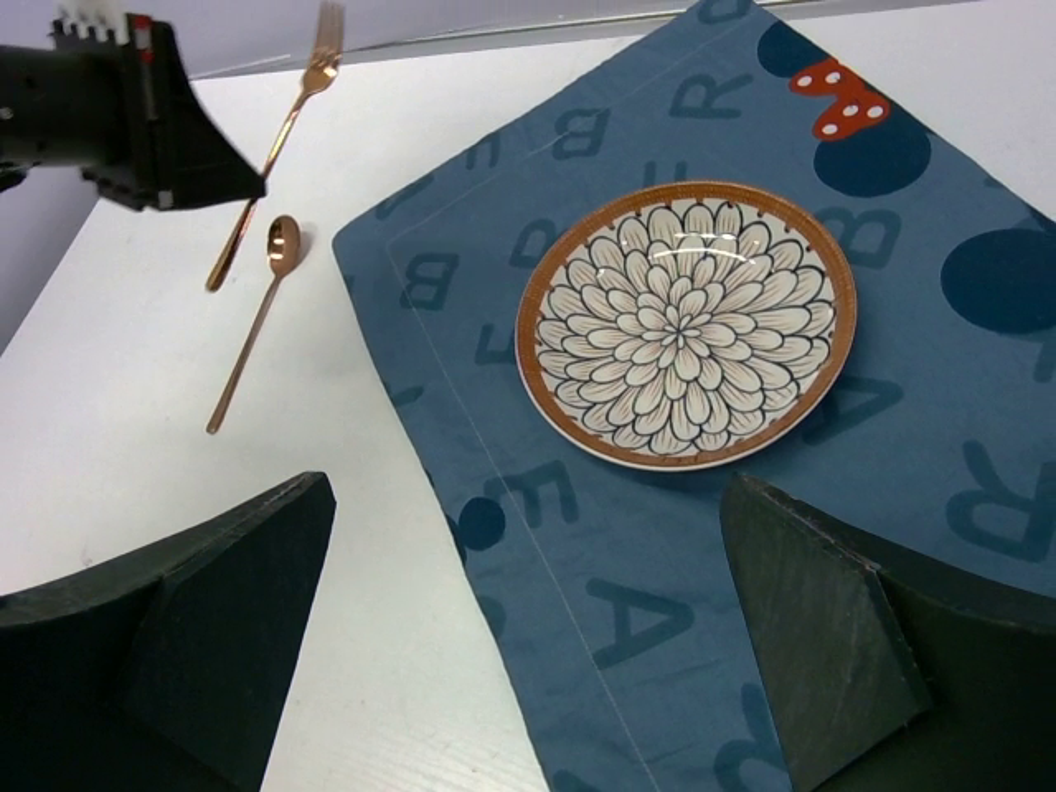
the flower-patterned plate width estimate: 20.2 cm
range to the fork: 43.6 cm
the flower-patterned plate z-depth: 42.4 cm
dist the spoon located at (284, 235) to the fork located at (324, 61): 18.6 cm
